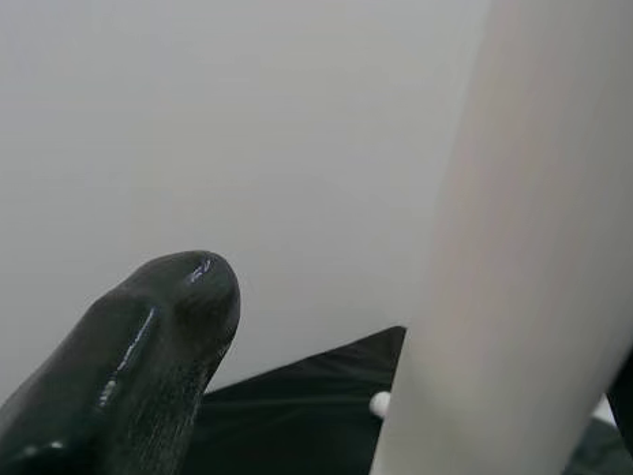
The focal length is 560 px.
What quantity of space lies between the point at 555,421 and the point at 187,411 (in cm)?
5.0

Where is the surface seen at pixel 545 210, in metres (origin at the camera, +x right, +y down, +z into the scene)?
(0.026, -0.003, 0.062)

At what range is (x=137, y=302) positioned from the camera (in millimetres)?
72

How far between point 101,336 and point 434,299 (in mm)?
43

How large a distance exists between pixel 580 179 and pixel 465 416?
0.037 meters

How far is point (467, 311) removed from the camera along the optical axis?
7.3 cm

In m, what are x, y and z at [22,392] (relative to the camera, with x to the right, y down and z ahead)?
(-0.031, 0.017, 0.061)

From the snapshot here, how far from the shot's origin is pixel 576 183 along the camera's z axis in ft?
0.195

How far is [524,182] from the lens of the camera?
6.2cm

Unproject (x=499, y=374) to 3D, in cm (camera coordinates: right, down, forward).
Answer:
(2.4, 1.8, 7.2)

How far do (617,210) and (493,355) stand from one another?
2.5cm

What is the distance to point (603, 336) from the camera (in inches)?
2.73

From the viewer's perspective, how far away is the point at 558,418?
7.2 cm

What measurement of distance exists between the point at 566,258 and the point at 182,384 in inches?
2.04

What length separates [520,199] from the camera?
6.3 centimetres

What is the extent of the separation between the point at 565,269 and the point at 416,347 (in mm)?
29

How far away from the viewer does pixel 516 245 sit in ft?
0.211

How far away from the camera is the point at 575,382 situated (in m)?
0.071
